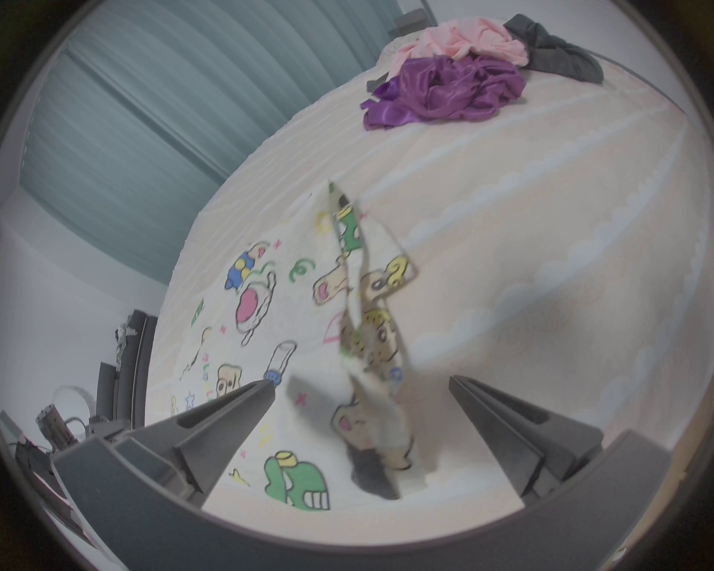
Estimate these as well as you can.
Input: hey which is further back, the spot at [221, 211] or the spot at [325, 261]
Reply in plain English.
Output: Between the spot at [325, 261] and the spot at [221, 211], the one that lies farther from the camera is the spot at [221, 211].
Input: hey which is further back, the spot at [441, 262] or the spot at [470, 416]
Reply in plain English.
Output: Between the spot at [470, 416] and the spot at [441, 262], the one that lies farther from the camera is the spot at [441, 262].
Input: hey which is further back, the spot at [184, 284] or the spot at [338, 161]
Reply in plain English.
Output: Between the spot at [338, 161] and the spot at [184, 284], the one that lies farther from the camera is the spot at [184, 284].
